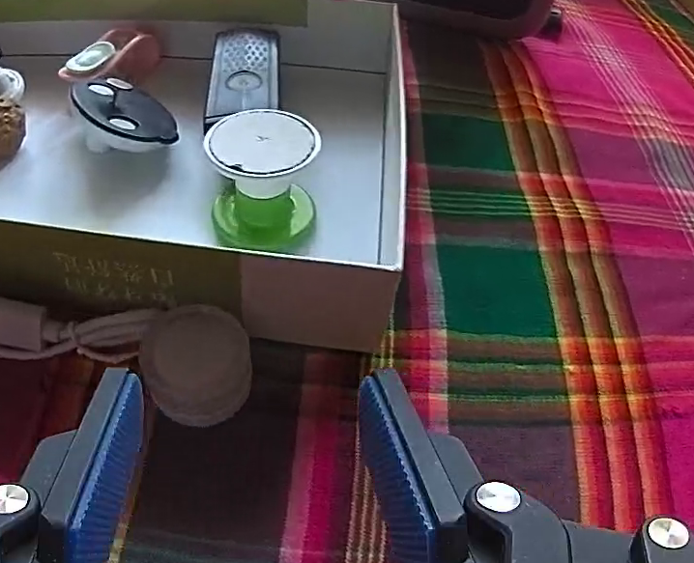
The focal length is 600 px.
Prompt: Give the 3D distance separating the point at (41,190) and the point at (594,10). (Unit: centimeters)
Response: About 35.6 cm, straight-line.

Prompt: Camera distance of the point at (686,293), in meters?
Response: I'd estimate 0.188 m.

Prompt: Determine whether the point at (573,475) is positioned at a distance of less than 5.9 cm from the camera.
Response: No.

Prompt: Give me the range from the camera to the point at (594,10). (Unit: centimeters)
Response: 34.9 cm.

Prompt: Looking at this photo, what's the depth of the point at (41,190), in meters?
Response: Roughly 0.189 m from the viewpoint.

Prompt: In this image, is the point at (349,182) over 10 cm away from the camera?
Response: Yes.

